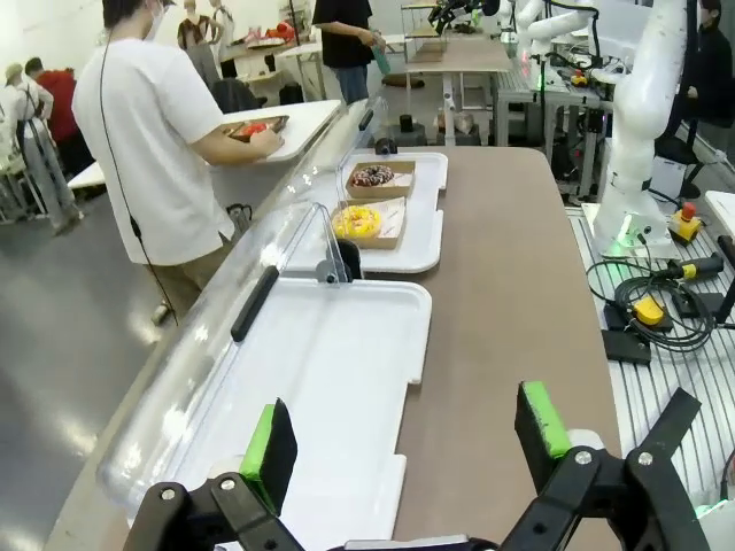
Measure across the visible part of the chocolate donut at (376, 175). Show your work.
True size ≈ 9.0 cm
Edges: (353, 176), (393, 176)
Size in pixels = 393 - 353 = 40 px
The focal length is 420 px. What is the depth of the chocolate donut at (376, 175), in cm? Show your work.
Distance = focal length · true size / size in pixels = 420 · 9.0 / 40 = 94.5 cm
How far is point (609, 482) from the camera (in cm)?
9.0
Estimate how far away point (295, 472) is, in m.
0.44
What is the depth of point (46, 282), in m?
2.56
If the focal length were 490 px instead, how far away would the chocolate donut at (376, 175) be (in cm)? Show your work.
Distance = focal length · true size / size in pixels = 490 · 9.0 / 40 = 110.2 cm
